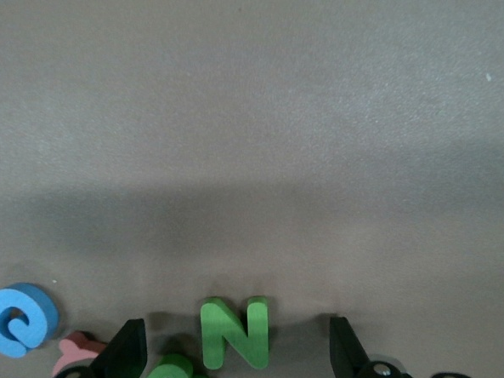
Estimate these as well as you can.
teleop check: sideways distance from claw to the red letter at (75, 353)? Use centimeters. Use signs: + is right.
-7.4
